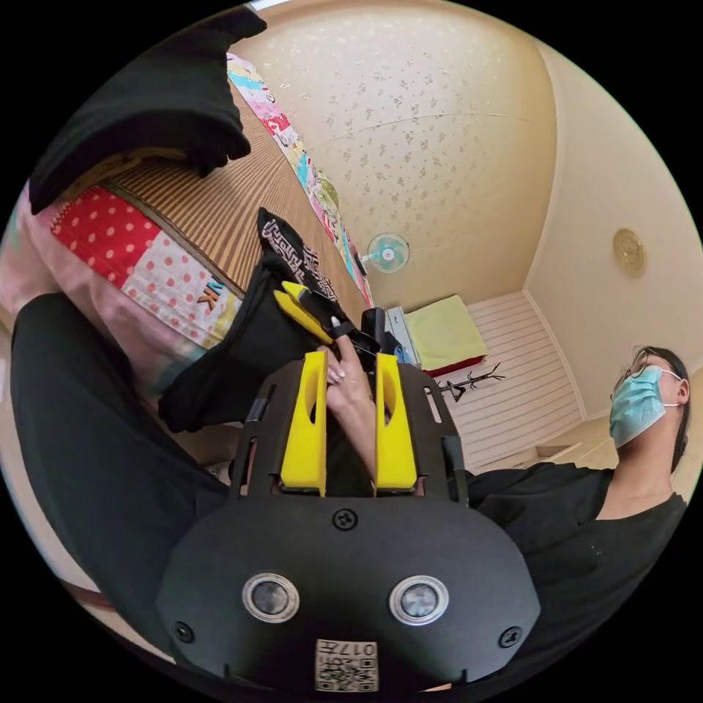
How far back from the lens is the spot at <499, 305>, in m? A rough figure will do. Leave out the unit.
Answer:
3.28
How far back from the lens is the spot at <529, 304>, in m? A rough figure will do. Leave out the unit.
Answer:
3.10
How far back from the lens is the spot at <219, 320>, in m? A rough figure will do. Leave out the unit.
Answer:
0.26
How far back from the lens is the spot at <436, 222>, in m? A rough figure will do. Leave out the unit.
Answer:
2.03
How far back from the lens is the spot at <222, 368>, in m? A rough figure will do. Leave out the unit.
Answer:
0.28
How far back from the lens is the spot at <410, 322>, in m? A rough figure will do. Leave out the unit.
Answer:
3.21
